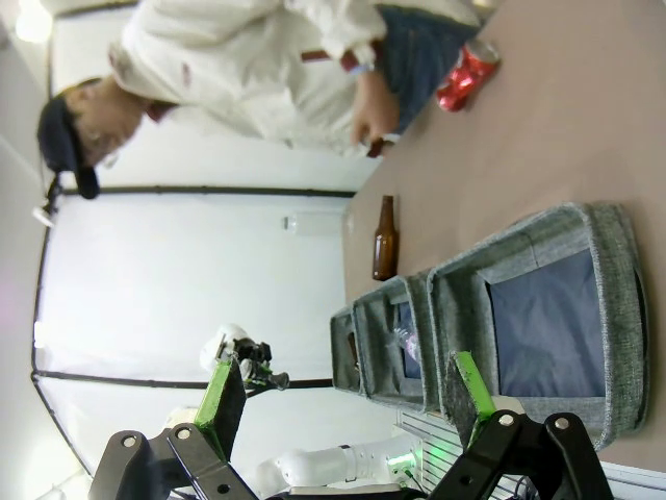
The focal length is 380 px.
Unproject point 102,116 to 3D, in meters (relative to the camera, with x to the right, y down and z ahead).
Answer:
(-0.476, -0.291, 0.636)

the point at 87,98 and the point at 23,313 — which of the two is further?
the point at 23,313

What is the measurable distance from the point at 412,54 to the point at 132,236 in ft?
4.866

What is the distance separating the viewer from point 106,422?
1.390 metres

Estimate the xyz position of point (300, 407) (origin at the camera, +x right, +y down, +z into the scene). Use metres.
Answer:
(-0.142, 0.634, 1.507)

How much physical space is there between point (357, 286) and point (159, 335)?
3.014 feet

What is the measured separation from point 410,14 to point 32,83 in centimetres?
202.7

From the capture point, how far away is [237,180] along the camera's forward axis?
1.725m

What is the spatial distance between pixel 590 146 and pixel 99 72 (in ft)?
6.453

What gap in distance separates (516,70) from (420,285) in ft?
1.133

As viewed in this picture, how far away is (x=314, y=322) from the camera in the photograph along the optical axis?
1.599 metres

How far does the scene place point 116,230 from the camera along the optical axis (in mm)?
1598

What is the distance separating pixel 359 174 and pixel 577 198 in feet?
4.758

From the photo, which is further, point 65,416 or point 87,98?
point 65,416

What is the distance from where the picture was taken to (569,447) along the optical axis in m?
0.075

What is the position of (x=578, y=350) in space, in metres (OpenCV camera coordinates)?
(0.259, 0.099, 0.334)

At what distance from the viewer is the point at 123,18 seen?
126.5cm

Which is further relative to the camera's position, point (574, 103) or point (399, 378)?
point (399, 378)

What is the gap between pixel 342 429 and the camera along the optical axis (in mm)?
1516

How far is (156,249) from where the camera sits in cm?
159.8

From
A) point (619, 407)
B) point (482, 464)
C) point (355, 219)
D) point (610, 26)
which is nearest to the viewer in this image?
point (482, 464)

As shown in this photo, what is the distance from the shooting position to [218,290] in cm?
158.5

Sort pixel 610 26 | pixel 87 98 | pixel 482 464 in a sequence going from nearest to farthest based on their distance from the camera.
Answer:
pixel 482 464, pixel 610 26, pixel 87 98
